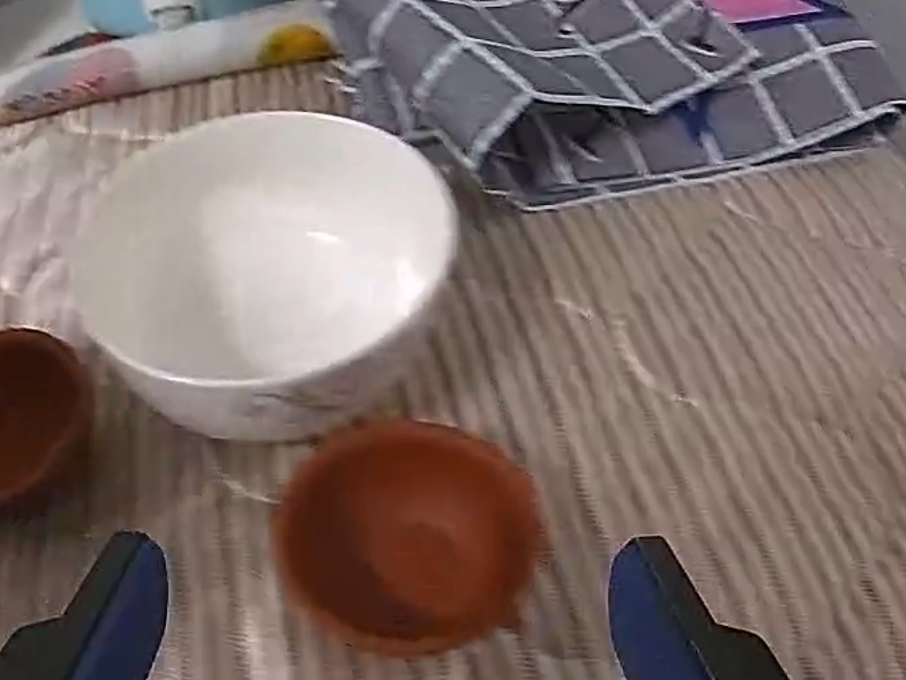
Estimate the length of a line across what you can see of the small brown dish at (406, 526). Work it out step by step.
Physical size ≈ 7.0 cm
Opposite edges: (289, 483), (523, 590)
Apparent size = √((523 - 289)² + (590 - 483)²) = 257 px
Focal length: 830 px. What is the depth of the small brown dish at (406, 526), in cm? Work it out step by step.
Depth = focal length · physical size / apparent size = 830 · 7.0 / 257 = 22.6 cm
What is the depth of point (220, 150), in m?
0.289
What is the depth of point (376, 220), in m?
0.283
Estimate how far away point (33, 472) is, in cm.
23.2
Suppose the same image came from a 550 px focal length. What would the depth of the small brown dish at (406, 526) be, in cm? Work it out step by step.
Depth = focal length · physical size / apparent size = 550 · 7.0 / 257 = 15.0 cm
